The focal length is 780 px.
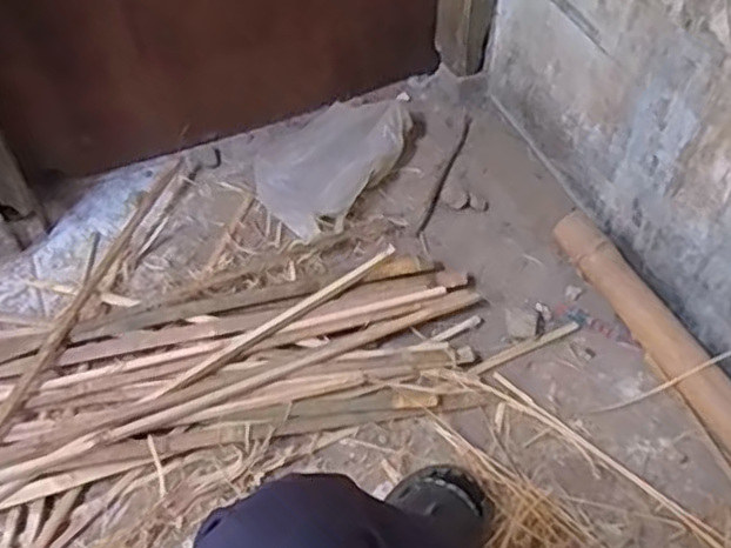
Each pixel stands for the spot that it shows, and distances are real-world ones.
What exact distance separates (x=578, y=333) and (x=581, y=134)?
1.116 ft

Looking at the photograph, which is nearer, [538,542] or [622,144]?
[538,542]

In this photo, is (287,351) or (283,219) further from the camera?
(283,219)

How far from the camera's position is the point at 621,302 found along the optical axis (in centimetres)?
124.4

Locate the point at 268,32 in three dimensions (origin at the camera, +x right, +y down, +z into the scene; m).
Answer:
(-0.176, -0.437, 1.412)

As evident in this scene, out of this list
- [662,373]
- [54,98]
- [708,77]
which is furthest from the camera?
[54,98]

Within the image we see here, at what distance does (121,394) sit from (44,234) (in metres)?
0.41

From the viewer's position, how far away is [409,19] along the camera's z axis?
1.53m

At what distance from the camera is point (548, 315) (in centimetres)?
124.6

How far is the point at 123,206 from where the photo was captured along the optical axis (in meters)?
1.44

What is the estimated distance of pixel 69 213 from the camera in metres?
1.47

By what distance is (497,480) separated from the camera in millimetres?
1073

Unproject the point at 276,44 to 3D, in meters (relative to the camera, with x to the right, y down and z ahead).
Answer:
(-0.164, -0.424, 1.440)

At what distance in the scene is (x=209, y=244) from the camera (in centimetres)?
137.3

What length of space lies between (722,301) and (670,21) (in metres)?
0.40

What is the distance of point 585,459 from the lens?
1087mm

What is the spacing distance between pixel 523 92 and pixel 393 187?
306 mm

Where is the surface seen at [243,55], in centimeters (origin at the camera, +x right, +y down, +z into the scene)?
(-22.3, -39.9, 142.8)

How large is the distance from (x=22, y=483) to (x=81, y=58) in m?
0.69

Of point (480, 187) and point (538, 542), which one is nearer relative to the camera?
point (538, 542)

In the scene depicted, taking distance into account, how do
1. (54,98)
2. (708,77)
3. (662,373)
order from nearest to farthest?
(708,77) < (662,373) < (54,98)

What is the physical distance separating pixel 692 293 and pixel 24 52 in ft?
3.62

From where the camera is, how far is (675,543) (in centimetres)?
100.4
